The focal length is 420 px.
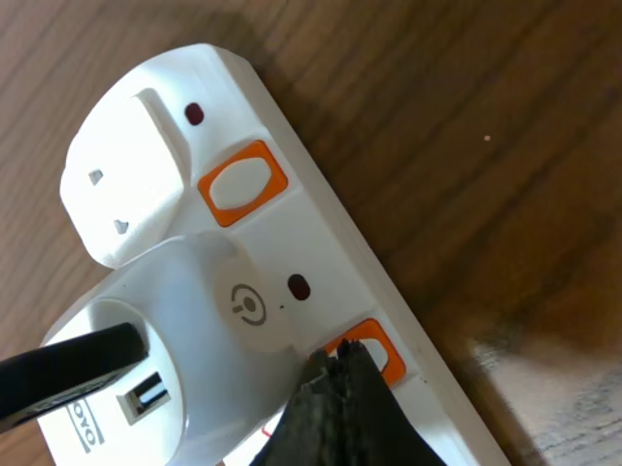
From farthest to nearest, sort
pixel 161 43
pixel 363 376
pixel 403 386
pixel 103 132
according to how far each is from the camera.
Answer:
pixel 161 43 > pixel 103 132 > pixel 403 386 > pixel 363 376

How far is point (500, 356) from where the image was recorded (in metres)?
0.107

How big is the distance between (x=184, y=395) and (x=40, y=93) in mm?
167

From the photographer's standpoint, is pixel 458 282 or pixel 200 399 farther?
pixel 458 282

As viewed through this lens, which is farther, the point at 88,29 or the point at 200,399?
the point at 88,29

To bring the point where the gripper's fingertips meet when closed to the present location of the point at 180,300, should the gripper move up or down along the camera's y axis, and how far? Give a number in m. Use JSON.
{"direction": "up", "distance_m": 0.021}

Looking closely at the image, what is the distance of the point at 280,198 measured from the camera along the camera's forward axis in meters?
0.109

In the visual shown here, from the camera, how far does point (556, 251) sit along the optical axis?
0.099m

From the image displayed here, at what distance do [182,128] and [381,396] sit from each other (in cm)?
8.6

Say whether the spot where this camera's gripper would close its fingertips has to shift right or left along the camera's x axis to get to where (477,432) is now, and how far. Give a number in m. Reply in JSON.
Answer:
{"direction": "right", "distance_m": 0.039}

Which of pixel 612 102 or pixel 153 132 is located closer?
pixel 612 102

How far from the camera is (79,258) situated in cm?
18.3

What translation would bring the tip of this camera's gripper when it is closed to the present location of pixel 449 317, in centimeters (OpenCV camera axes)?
(3.5, -1.1, 1.8)

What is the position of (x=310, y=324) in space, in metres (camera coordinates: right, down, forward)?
(0.000, 0.023, 0.105)

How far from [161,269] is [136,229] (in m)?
0.043

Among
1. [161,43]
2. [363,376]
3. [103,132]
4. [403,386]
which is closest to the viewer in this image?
[363,376]

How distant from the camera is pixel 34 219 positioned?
0.196 m

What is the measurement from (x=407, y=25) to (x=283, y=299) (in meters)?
0.079

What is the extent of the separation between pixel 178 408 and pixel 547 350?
0.087 metres

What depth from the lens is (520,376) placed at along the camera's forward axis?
10.6 centimetres

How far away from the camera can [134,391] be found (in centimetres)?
8.7

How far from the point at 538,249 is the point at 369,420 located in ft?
0.210

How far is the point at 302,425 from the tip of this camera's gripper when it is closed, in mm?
30

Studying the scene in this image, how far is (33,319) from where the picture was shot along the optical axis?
0.205m

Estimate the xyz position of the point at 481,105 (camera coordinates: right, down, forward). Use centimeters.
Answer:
(4.3, -3.2, 10.4)

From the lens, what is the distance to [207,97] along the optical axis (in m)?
0.115

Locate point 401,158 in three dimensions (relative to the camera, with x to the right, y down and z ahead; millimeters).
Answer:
(25, -20, 115)
